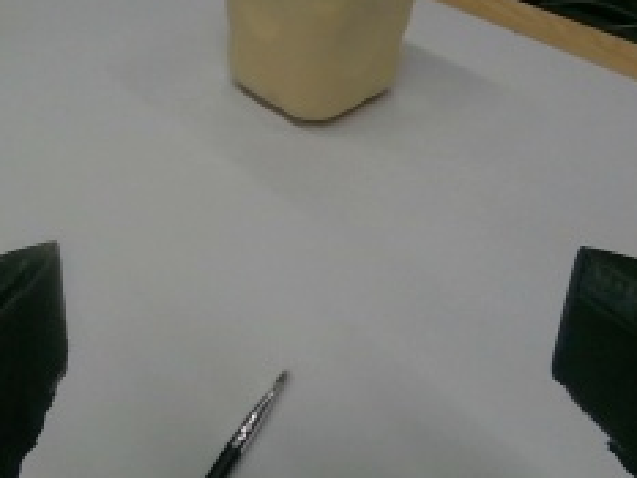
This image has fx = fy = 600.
The spot at pixel column 632, row 430 lies at roughly 8 cm from the camera.
Relative to the camera, the spot at pixel column 542, row 154 sits at a depth of 34 cm.
The z-distance from the camera to the spot at pixel column 520, row 159 is 33 cm.
